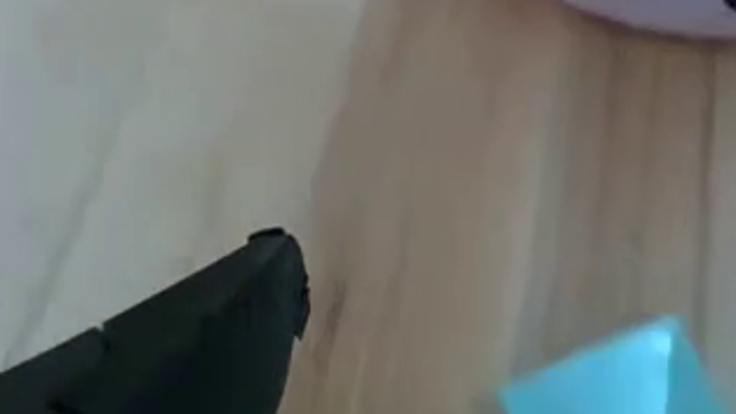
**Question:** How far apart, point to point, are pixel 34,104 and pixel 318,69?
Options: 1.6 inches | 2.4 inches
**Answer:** 2.4 inches

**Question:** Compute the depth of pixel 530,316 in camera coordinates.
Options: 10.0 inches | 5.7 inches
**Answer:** 5.7 inches

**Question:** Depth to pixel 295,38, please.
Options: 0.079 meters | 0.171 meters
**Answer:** 0.171 meters

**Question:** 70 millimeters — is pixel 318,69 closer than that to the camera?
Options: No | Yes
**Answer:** No

